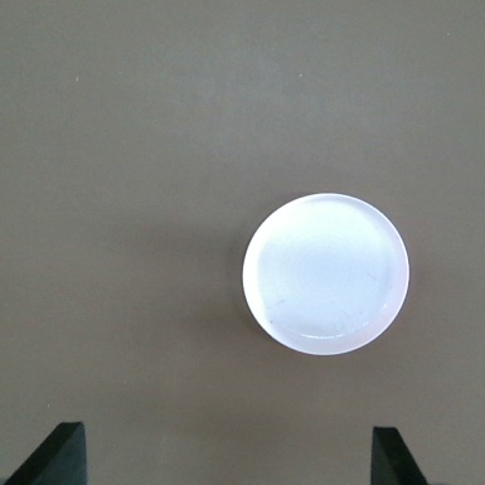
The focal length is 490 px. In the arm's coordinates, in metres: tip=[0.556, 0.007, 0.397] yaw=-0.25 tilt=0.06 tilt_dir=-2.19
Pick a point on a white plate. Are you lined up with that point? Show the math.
White plate: at (325, 270)
Going straight down, the gripper lands at: (259, 254)
Error right in the image ≈ 0.074 m
Error up in the image ≈ -0.020 m
Image right, in the arm's axes = (cos(yaw), sin(yaw)) = (cos(-0.25), sin(-0.25)) = (0.969, -0.247)
Image up, in the arm's axes = (-sin(yaw), cos(yaw)) = (0.247, 0.969)
Move = error right × image right + error up × image up = 0.074 × (0.969, -0.247) + (-0.020) × (0.247, 0.969) = (0.067, -0.038) m
Goal = tip + move = (0.556, 0.007) + (0.067, -0.038) = (0.623, -0.031) m
Distance to move = √(0.067² + (-0.038)²) = 0.077 m
Lined up (within 0.02 m)? 0.077 ≥ 0.02, so no
